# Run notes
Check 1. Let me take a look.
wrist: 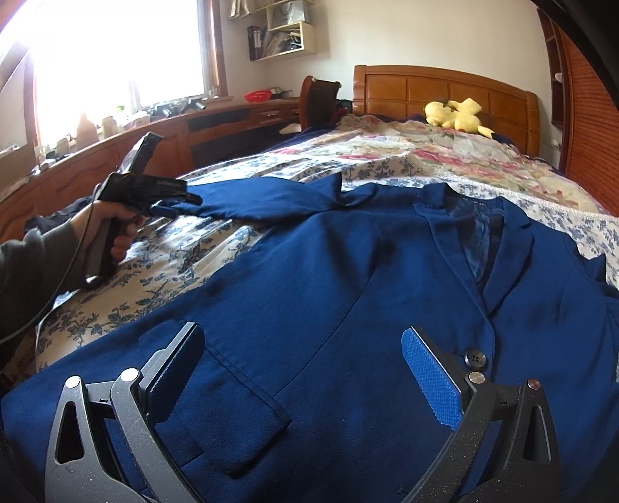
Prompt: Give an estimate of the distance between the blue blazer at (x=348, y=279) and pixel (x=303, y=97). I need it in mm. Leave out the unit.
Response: 1191

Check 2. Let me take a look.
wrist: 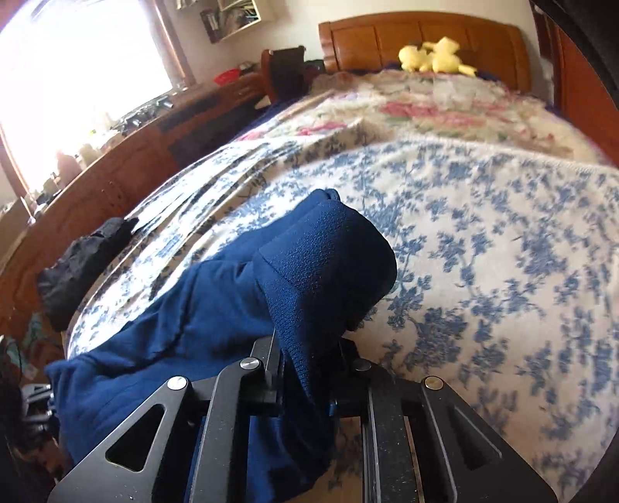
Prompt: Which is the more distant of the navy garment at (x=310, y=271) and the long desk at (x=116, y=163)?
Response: long desk

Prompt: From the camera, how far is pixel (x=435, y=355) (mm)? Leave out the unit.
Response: 167

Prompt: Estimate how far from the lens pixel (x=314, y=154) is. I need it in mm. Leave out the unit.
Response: 476

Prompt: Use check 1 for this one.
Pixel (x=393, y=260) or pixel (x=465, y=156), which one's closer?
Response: pixel (x=393, y=260)

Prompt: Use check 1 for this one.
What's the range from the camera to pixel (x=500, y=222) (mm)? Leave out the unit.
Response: 284

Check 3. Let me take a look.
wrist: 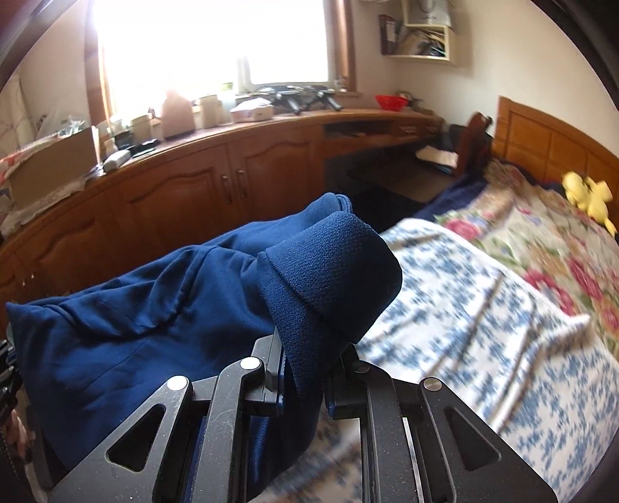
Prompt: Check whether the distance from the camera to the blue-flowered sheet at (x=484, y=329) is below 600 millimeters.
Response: yep

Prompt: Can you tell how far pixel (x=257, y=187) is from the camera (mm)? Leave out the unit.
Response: 779

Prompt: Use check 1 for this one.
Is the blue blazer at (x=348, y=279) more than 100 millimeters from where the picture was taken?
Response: yep

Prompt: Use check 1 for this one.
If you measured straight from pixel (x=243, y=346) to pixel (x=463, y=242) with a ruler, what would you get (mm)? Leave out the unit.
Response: 276

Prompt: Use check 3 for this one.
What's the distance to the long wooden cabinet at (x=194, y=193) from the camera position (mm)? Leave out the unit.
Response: 648

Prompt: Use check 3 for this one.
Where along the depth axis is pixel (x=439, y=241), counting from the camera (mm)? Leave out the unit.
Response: 533

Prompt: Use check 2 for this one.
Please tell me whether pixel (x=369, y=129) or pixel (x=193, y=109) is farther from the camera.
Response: pixel (x=193, y=109)

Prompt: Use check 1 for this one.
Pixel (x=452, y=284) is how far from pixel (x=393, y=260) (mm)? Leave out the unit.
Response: 69

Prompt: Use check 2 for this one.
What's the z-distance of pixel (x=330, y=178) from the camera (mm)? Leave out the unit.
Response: 409

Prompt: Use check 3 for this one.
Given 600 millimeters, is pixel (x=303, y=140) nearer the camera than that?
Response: nope

